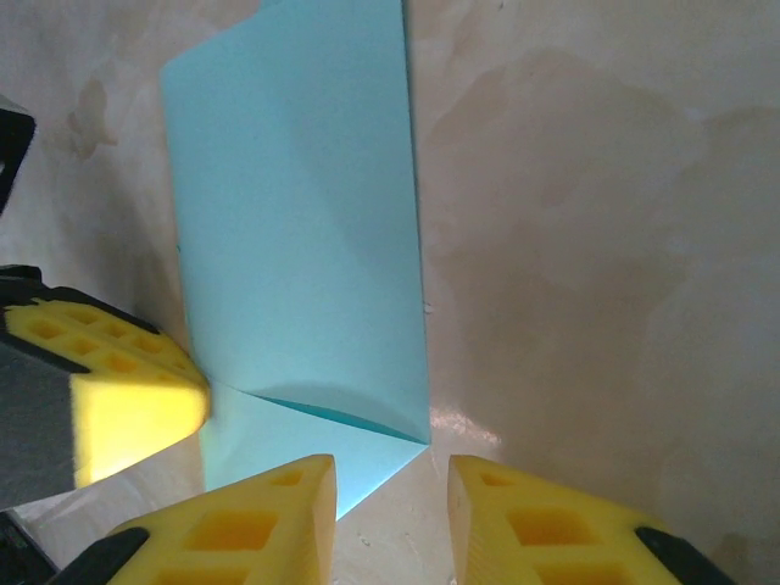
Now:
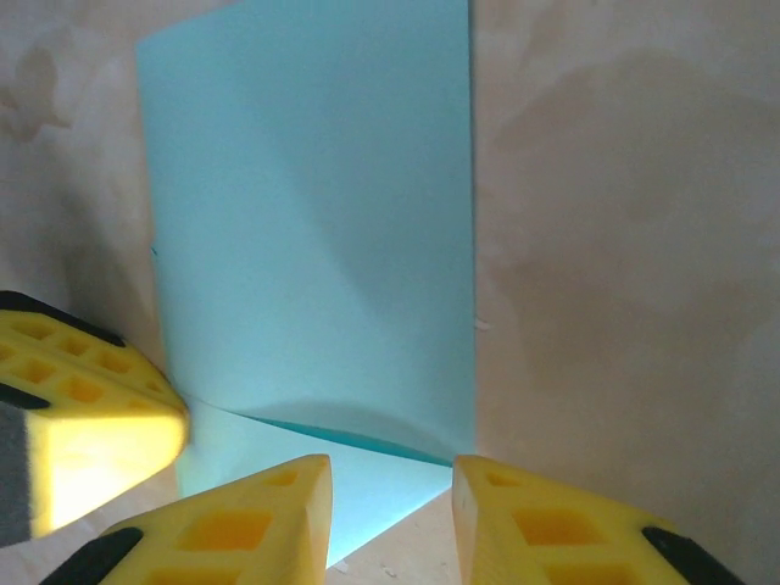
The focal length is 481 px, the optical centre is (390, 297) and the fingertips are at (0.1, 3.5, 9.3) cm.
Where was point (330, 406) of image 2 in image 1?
[316, 385]
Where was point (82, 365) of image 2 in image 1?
[120, 345]
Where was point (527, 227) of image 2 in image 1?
[458, 216]
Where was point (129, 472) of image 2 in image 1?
[159, 436]
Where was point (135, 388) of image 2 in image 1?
[165, 365]
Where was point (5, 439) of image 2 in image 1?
[55, 398]
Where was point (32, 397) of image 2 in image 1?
[77, 365]
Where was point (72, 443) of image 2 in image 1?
[110, 405]
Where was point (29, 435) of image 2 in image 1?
[74, 395]
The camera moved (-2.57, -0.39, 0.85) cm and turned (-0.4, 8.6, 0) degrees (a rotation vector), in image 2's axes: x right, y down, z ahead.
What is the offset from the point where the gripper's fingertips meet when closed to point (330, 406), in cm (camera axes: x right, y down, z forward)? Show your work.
In image 1: (316, 385)
Lens distortion: small
Without the rotation = (316, 385) rotated by (0.4, -8.6, 0) degrees = (240, 385)
Shift in x = 240 - 330 = -90 px
Pixels from centre = 240 - 390 = -150 px
Depth = (focal length * move right - pixels from centre * move ahead) / shift = (481 * (-2.57) - (-150) * 0.85) / (-90) = (-1236.17 - (-127.5)) / (-90) = -1108.67 / (-90) = 12.3 cm
Right of the camera = (x - centre x) * depth / focal length = (330 - 390) * 12.3 / 481 = -1.5 cm
Down from the camera = (y - centre y) * depth / focal length = (406 - 297) * 12.3 / 481 = 2.8 cm
Offset = (right, down, depth) - fingertips = (-1.5, 2.8, 12.3) - (0.1, 3.5, 9.3) = (-1.6, -0.7, 3.0) cm
Is that point where the fingertips would close? no
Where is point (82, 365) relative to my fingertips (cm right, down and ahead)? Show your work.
In image 1: (120, 345)
Lens distortion: small
Without the rotation = (120, 345) rotated by (0.4, -8.6, 0) degrees = (16, 346)
Shift in x = 16 - 82 = -66 px
Pixels from centre = 16 - 390 = -374 px
Depth = (focal length * move right - pixels from centre * move ahead) / shift = (481 * (-2.57) - (-374) * 0.85) / (-66) = (-1236.17 - (-317.9)) / (-66) = -918.27 / (-66) = 13.9 cm
Right of the camera = (x - centre x) * depth / focal length = (82 - 390) * 13.9 / 481 = -8.9 cm
Down from the camera = (y - centre y) * depth / focal length = (365 - 297) * 13.9 / 481 = 2.0 cm
Offset = (right, down, depth) - fingertips = (-8.9, 2.0, 13.9) - (0.1, 3.5, 9.3) = (-9.0, -1.5, 4.6) cm
Is that point where the fingertips would close? no
